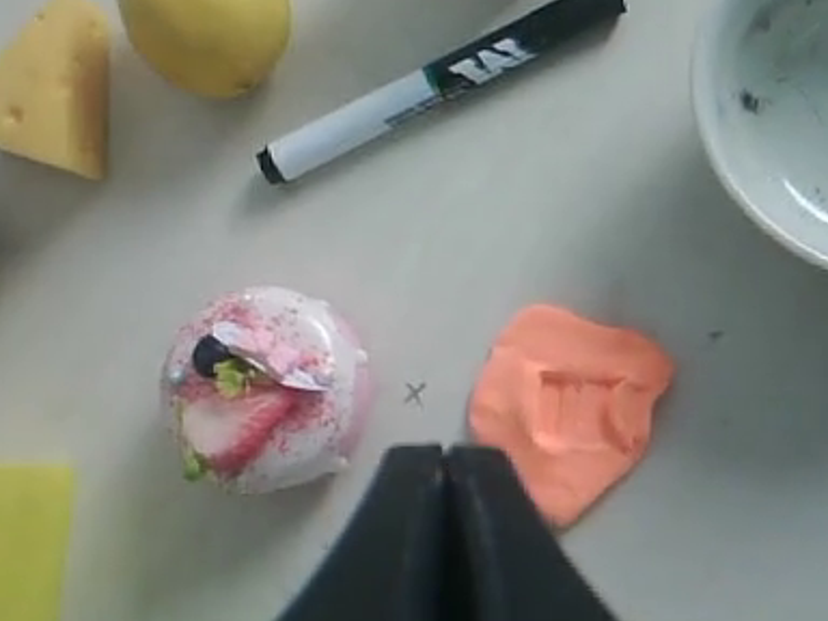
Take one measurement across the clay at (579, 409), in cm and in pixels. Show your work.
Physical size ≈ 6.4 cm
Edge pixels: (503, 332), (635, 465)
Size in the image = √((635 − 503)² + (465 − 332)²) = 187 px
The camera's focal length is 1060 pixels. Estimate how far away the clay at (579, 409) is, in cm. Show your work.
Depth = focal length × physical size ÷ size in the image = 1060 × 6.4 ÷ 187 = 36.3 cm
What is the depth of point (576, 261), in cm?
37.6
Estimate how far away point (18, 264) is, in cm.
41.9
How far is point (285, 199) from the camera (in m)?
0.403
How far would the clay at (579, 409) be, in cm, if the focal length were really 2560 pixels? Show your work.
Depth = focal length × physical size ÷ size in the image = 2560 × 6.4 ÷ 187 = 87.6 cm
